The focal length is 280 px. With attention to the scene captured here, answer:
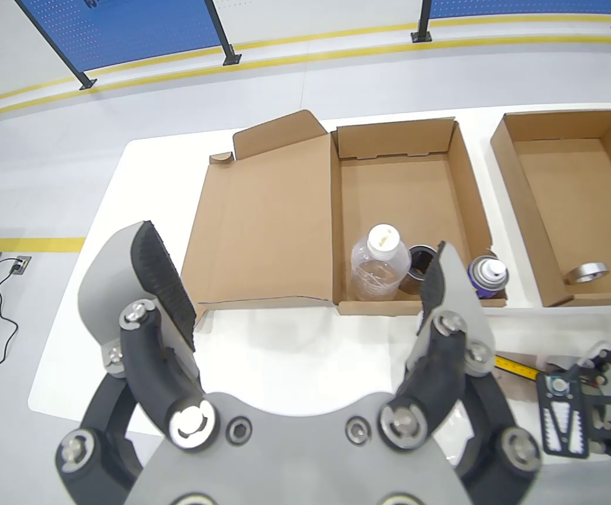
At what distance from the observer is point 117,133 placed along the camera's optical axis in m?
1.967

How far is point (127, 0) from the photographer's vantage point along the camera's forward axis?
1.813 m

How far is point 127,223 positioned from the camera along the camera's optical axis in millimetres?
571

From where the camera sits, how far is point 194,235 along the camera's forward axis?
51.7 centimetres

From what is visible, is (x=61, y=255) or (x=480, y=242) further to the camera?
(x=61, y=255)

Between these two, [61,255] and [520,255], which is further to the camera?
[61,255]

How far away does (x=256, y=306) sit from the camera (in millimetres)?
433

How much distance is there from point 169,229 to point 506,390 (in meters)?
0.602

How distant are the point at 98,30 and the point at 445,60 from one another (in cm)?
268.0

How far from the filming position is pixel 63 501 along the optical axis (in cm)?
104.7

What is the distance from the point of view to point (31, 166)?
198.3 cm

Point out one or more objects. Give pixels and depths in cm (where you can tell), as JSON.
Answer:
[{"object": "black cylinder", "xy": [418, 264], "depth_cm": 38.1}, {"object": "spray can", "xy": [490, 273], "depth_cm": 31.5}, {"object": "metal ring", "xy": [586, 273]}, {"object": "clear bottle", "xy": [380, 262]}]

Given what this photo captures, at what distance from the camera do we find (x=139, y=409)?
42.6 cm

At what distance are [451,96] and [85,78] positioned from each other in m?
3.092

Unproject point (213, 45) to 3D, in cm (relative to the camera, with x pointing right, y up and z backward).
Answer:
(-75.8, 168.8, -214.4)

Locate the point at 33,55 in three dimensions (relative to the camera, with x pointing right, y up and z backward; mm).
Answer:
(-2423, 1731, -2174)

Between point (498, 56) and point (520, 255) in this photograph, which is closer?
point (520, 255)

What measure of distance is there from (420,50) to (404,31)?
25.3 centimetres
